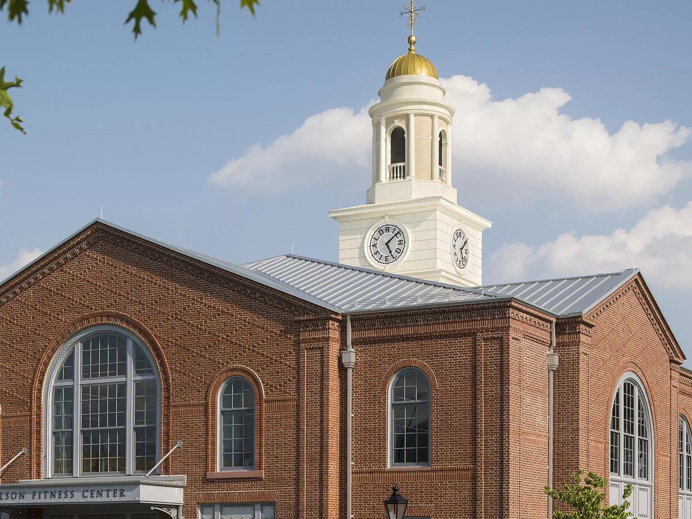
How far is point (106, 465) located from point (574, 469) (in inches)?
458

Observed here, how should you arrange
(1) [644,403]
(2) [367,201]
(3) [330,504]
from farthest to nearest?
(2) [367,201], (1) [644,403], (3) [330,504]

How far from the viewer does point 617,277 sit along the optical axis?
117ft

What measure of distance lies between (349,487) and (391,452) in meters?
1.23

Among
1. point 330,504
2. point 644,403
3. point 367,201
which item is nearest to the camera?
point 330,504

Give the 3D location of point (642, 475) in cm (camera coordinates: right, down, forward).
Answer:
(783, 572, 3583)

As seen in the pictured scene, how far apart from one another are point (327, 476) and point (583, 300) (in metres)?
7.88

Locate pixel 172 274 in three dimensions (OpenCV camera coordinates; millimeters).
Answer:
(-4349, 366, 33595)

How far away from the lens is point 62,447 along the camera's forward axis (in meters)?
34.5

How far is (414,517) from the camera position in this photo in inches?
1179

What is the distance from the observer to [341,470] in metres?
30.9

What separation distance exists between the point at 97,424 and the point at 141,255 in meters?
4.45

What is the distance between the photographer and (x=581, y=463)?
3082cm

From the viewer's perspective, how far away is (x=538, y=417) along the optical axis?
30879mm

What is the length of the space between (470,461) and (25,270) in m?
13.6

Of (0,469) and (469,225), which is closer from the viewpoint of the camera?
(0,469)

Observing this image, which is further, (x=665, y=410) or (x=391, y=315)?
(x=665, y=410)

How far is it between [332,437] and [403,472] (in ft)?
6.08

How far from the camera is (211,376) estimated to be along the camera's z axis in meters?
32.5

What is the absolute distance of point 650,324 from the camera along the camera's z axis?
37.2 metres

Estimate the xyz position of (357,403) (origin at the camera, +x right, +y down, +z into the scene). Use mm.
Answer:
(271, 3318, 30945)

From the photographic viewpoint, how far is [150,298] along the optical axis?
3377 cm

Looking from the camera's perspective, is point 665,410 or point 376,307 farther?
point 665,410
